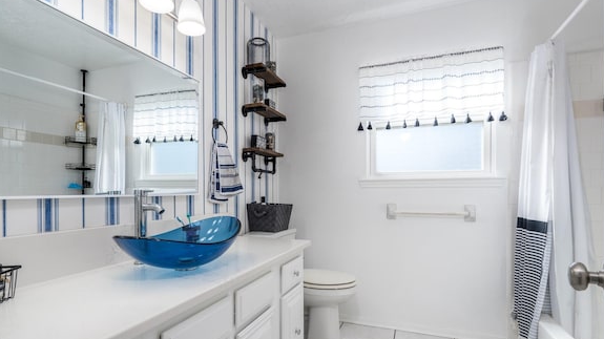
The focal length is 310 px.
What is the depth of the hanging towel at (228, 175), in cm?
194.5
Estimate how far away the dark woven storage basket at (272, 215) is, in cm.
227.1
